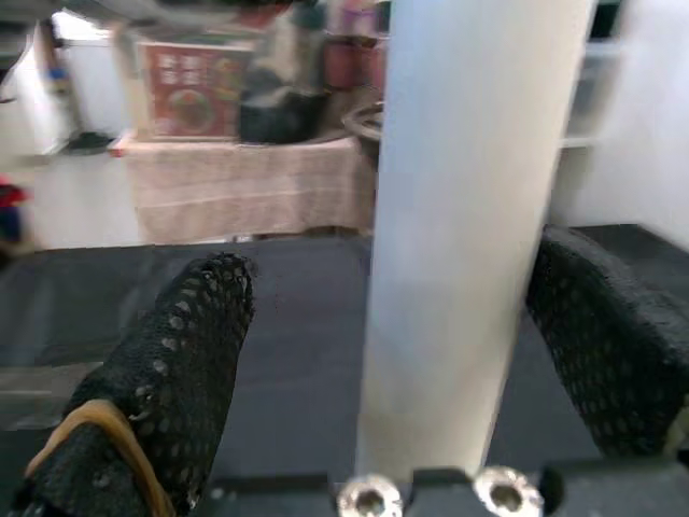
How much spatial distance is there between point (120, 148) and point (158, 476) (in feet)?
3.014

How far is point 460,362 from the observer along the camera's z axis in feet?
0.264

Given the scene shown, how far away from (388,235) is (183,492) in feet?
0.167

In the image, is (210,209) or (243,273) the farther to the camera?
(210,209)

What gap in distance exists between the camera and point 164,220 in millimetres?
912

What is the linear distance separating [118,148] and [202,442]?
91.3 centimetres

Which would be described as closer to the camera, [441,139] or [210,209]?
[441,139]

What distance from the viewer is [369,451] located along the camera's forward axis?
0.318 feet

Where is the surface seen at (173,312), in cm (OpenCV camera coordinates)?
(-2.7, 0.9, 6.9)

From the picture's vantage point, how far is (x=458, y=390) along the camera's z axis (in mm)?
83

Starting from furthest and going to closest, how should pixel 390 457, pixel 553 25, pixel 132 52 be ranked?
1. pixel 132 52
2. pixel 390 457
3. pixel 553 25

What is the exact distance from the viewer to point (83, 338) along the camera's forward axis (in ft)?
1.323

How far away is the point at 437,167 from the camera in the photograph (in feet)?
0.225

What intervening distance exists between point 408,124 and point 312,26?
930 mm

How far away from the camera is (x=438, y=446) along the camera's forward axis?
9.0 centimetres

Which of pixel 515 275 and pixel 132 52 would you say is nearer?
pixel 515 275

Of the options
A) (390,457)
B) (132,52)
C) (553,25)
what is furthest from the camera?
(132,52)

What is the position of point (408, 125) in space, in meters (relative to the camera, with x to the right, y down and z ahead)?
(0.010, -0.021, 0.070)

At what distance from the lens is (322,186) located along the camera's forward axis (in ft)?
3.177

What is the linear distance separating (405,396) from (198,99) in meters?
0.901

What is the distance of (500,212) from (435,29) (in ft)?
0.096

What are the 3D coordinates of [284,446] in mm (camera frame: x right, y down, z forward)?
(-42, 135, 306)

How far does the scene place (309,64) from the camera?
90.2 cm
